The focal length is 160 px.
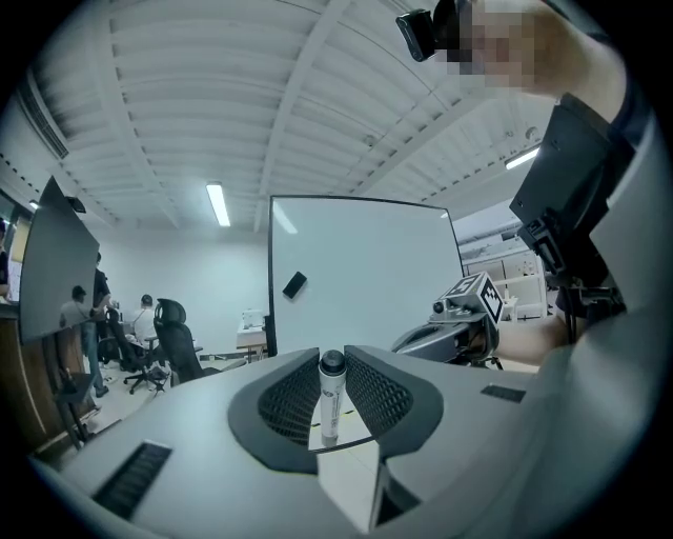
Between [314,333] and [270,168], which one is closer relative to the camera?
[314,333]

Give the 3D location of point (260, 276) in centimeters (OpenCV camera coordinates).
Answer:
(-160.0, 26.0, 330.4)

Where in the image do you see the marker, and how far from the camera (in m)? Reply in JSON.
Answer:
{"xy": [330, 400], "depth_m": 0.101}

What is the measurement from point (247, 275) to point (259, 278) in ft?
0.85

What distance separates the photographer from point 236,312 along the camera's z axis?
2.91m

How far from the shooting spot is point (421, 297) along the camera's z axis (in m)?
0.80

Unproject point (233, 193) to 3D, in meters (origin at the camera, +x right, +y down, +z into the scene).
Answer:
(-1.655, -1.194, 2.271)

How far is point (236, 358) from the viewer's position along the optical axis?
268.4 cm

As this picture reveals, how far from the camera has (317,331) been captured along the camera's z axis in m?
0.65

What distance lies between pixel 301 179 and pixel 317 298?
2.19 meters

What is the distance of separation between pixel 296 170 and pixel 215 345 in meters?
3.54

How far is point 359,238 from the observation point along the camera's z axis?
0.79m

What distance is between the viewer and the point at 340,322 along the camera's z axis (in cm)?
68.2

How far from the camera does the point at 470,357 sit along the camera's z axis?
151mm

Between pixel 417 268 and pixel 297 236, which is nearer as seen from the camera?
pixel 297 236

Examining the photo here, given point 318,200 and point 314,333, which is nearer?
point 314,333

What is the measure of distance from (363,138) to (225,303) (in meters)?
3.67

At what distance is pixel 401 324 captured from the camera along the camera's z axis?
29.33 inches
